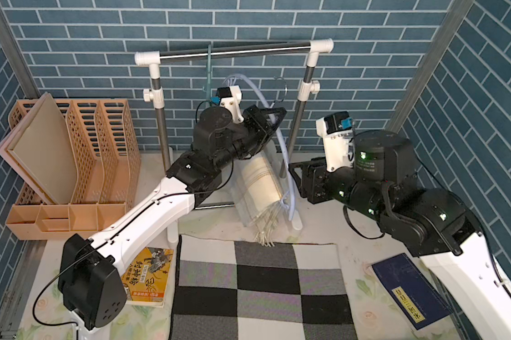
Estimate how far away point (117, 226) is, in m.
0.511
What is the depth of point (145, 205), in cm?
54.0
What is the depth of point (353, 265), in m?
0.957
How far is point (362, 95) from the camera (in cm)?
108.0
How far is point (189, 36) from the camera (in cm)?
93.7
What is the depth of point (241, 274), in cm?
92.9
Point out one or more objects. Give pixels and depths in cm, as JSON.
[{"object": "beige folder board", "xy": [41, 143], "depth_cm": 94.9}]
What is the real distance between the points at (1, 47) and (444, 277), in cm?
111.0
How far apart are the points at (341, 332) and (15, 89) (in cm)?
112.8
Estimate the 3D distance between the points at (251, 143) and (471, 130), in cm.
61.4
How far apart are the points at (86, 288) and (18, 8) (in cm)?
78.1
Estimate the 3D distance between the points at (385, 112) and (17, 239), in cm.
125.0
